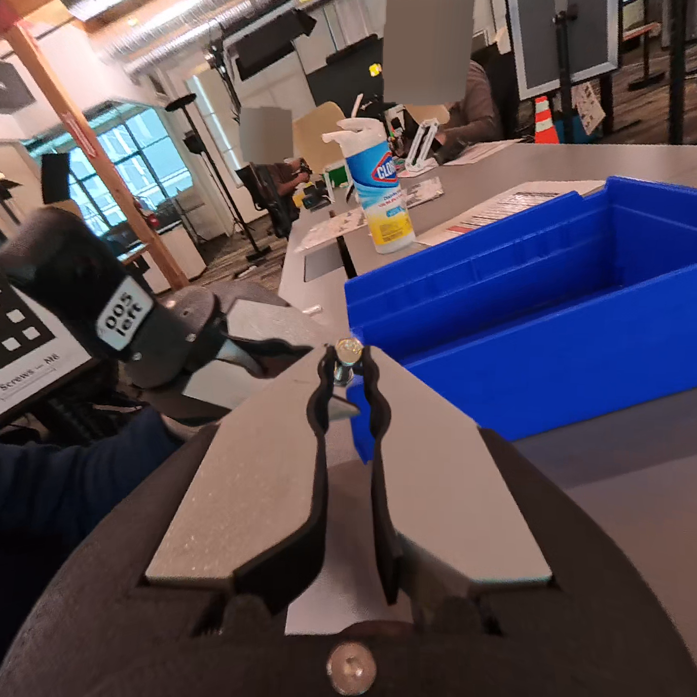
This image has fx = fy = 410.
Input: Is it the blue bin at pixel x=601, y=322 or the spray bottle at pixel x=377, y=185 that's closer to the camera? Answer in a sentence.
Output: Between the blue bin at pixel x=601, y=322 and the spray bottle at pixel x=377, y=185, the lens is nearest to the blue bin.
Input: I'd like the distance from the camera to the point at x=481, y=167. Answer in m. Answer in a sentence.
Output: The camera sees the point at x=481, y=167 at a depth of 1.195 m.
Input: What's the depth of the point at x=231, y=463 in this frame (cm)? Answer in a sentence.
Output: The range from the camera to the point at x=231, y=463 is 8.3 cm.
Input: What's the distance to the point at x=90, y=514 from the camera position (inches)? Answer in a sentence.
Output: The distance between the lens and the point at x=90, y=514 is 15.8 in.
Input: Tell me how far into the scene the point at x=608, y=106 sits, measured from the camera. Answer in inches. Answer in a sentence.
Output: The distance between the lens and the point at x=608, y=106 is 150.0 in.
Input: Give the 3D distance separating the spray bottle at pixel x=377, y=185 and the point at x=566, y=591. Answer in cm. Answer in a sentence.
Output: Measured in 3D, the distance from the spray bottle at pixel x=377, y=185 to the point at x=566, y=591 is 79.8 cm.
